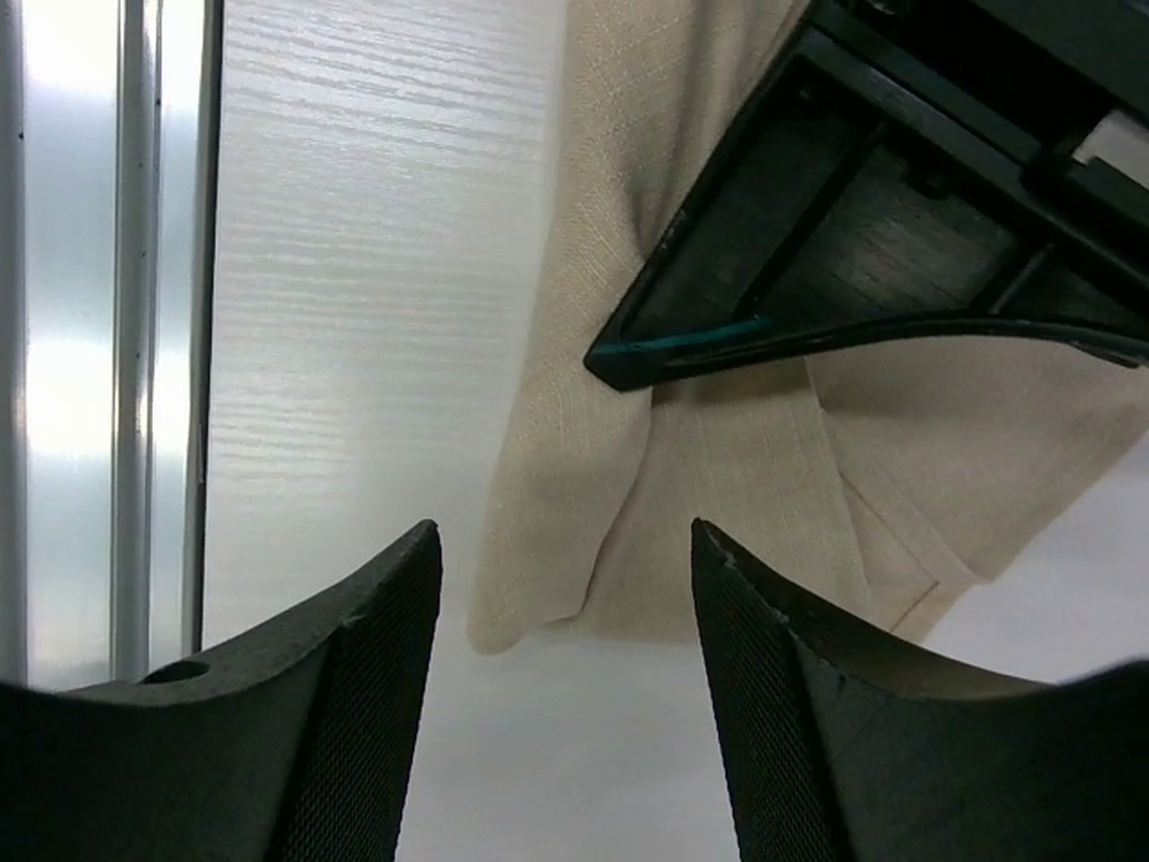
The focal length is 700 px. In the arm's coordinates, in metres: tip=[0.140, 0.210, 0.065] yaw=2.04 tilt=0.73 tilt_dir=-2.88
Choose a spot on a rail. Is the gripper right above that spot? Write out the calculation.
Rail: pixel (72, 324)
Where the gripper would land: (531, 481)
Offset right in the image: about -0.116 m
Offset up in the image: about 0.044 m
Image right, in the arm's axes = (cos(yaw), sin(yaw)) = (cos(2.04), sin(2.04)) = (-0.452, 0.892)
Image up, in the arm's axes = (-sin(yaw), cos(yaw)) = (-0.892, -0.452)
Move = offset right * image right + offset up * image up = -0.116 * (-0.452, 0.892) + 0.044 * (-0.892, -0.452) = (0.013, -0.123) m
New position = tip + move = (0.140, 0.210) + (0.013, -0.123) = (0.153, 0.087) m
Distance to move = sqrt(0.013^2 + (-0.123)^2) = 0.124 m
Lined up (within 0.02 m)? 0.124 >= 0.02, so no
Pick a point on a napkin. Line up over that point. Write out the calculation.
Napkin: pixel (719, 467)
Where the gripper would land: (531, 481)
Offset right in the image: about 0.057 m
Offset up in the image: about 0.000 m
Image right, in the arm's axes = (cos(yaw), sin(yaw)) = (cos(2.04), sin(2.04)) = (-0.452, 0.892)
Image up, in the arm's axes = (-sin(yaw), cos(yaw)) = (-0.892, -0.452)
Move = offset right * image right + offset up * image up = 0.057 * (-0.452, 0.892) + 0.000 * (-0.892, -0.452) = (-0.026, 0.051) m
New position = tip + move = (0.140, 0.210) + (-0.026, 0.051) = (0.114, 0.261) m
Distance to move = sqrt((-0.026)^2 + 0.051^2) = 0.057 m
Lined up before the move (within 0.02 m)? 0.057 >= 0.02, so no
